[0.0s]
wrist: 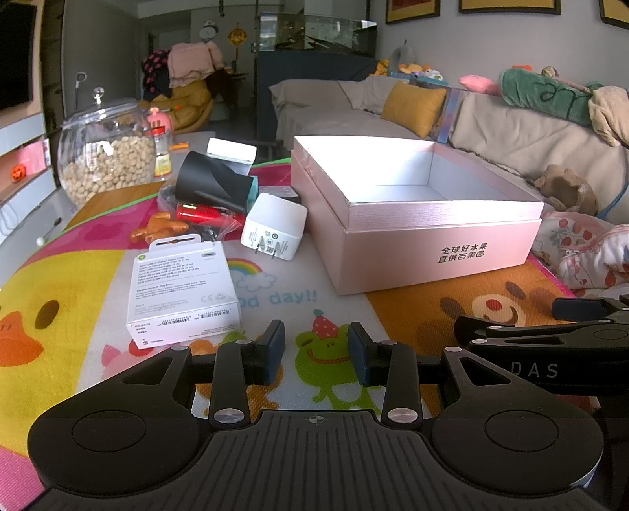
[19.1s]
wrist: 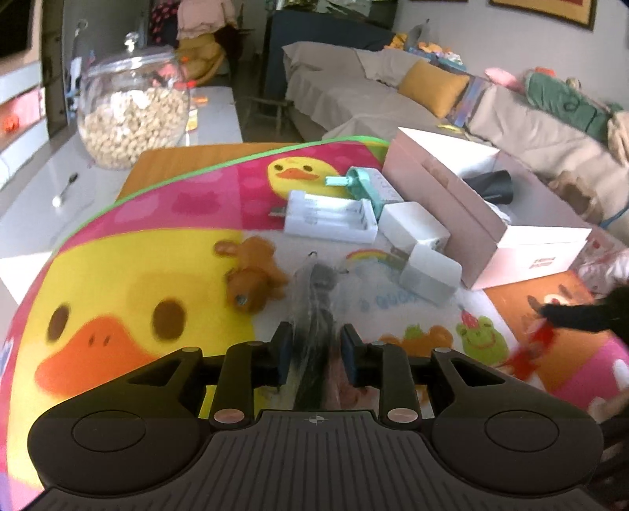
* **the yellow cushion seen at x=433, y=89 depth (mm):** 1166
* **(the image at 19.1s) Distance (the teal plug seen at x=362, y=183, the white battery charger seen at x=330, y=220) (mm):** 65
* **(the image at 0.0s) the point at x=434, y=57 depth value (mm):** 1402
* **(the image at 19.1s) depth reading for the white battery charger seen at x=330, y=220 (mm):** 250
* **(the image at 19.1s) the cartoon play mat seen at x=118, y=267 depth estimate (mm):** 180
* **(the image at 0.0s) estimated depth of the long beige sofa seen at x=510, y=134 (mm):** 841
